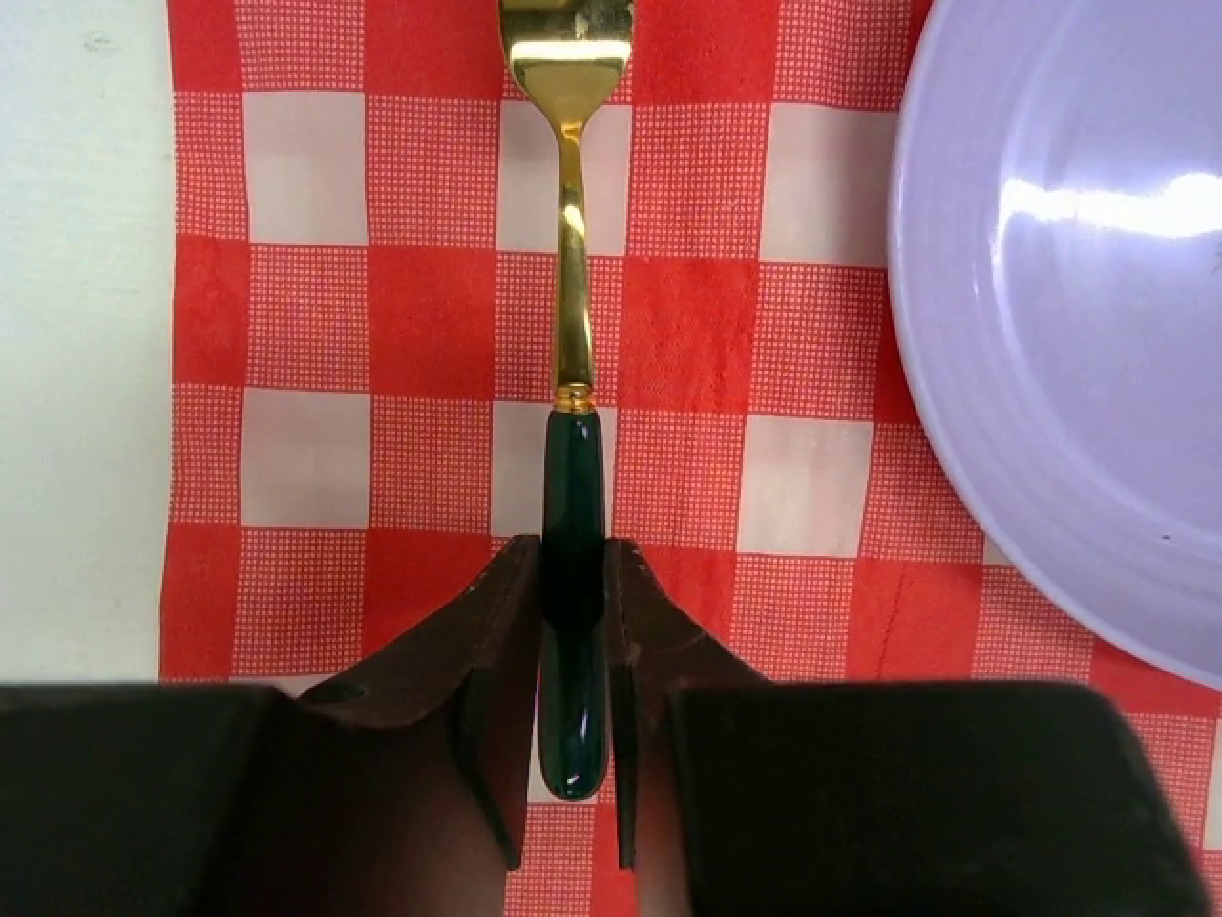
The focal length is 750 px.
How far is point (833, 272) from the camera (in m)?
0.16
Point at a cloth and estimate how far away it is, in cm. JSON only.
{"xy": [363, 277], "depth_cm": 16.6}
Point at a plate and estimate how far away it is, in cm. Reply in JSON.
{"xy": [1058, 172], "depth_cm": 15.3}
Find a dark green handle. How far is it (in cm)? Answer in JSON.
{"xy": [569, 658], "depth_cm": 14.7}
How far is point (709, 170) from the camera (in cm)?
15.9
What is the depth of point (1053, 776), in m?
0.03
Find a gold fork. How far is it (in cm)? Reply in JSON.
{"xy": [566, 46], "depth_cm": 13.0}
